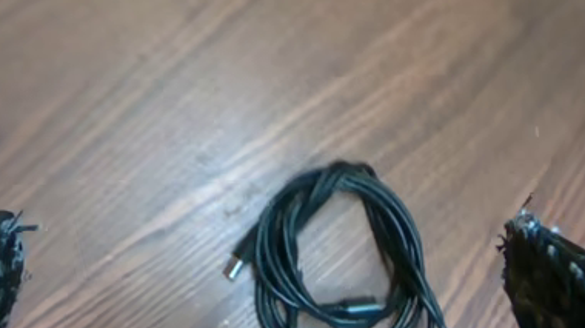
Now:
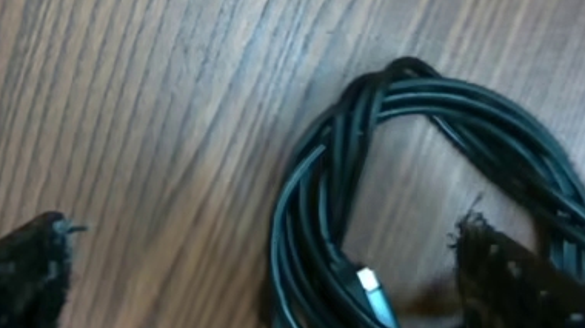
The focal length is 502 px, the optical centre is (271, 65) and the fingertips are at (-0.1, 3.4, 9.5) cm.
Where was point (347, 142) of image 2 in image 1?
[321, 189]
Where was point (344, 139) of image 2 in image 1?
[321, 187]
